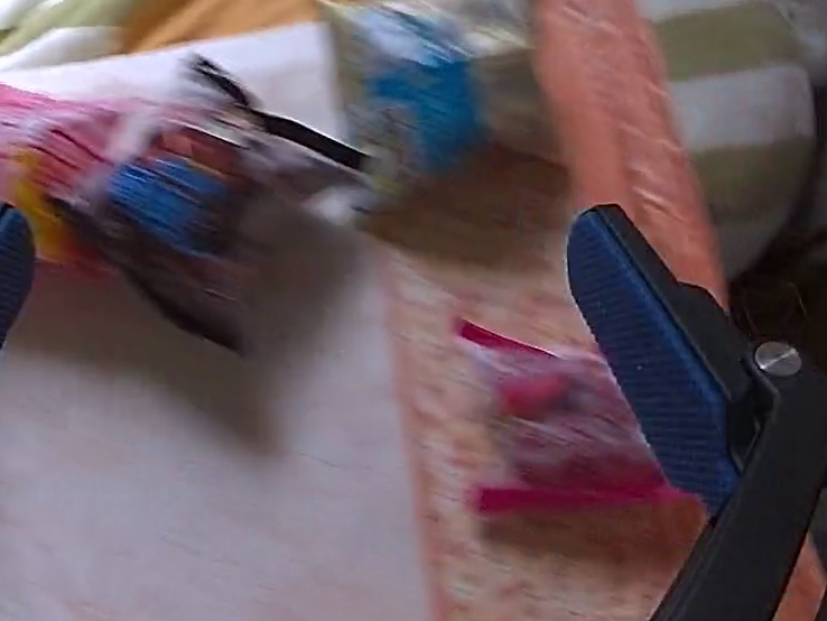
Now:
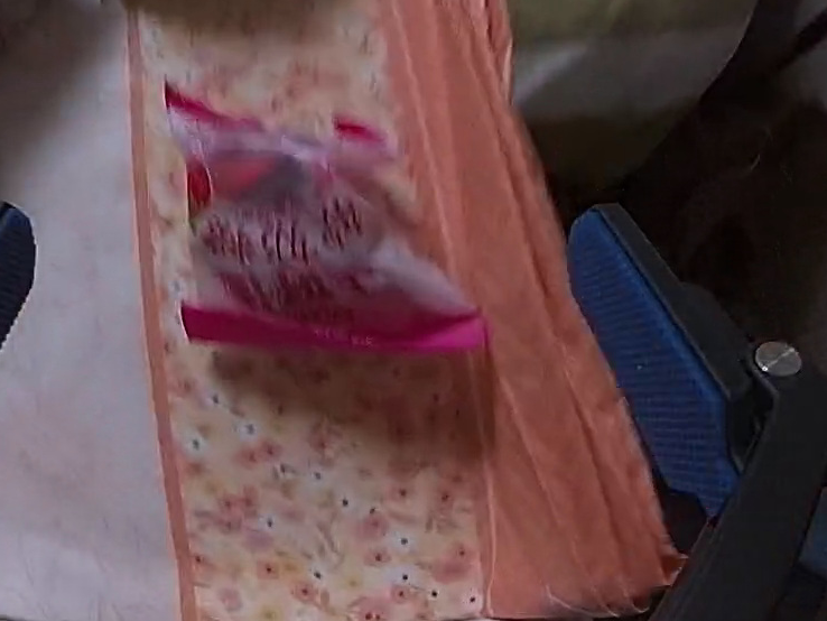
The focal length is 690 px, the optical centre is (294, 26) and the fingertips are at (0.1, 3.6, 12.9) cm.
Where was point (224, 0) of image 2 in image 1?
[462, 235]
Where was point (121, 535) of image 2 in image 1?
out of view
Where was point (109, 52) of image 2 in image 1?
[362, 277]
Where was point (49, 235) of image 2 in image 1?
[320, 435]
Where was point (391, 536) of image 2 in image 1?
out of view
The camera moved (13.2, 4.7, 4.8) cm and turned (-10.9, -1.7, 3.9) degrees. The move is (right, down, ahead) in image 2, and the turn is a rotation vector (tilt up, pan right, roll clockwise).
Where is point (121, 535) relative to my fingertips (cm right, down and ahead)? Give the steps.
In image 1: out of view, so can't triangulate
Depth: about 19.7 cm
Right of the camera: about -6.4 cm
Down from the camera: about 18.8 cm
Offset = (right, down, depth) - fingertips = (-6.4, 18.8, 19.7) - (0.1, 3.6, 12.9) = (-6.5, 15.2, 6.8) cm
Between the fingers? no
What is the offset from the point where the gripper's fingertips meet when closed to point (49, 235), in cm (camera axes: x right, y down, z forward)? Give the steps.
In image 1: (320, 435)
Lens distortion: too large to triangulate
Depth: about 26.0 cm
Right of the camera: about -10.0 cm
Down from the camera: about 8.6 cm
Offset = (right, down, depth) - fingertips = (-10.0, 8.6, 26.0) - (0.1, 3.6, 12.9) = (-10.1, 5.0, 13.1) cm
Between the fingers? no
